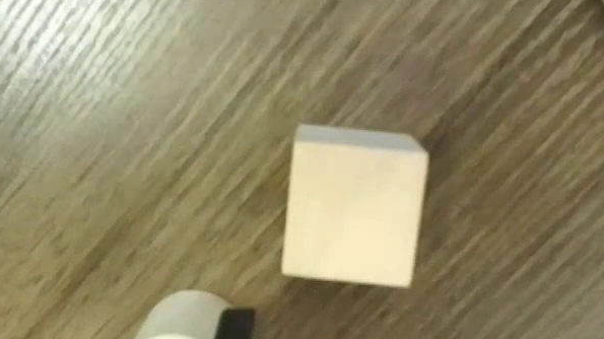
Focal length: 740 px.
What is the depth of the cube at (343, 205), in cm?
16.3
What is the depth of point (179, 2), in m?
0.181
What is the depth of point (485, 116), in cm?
18.7
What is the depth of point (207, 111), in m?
0.188
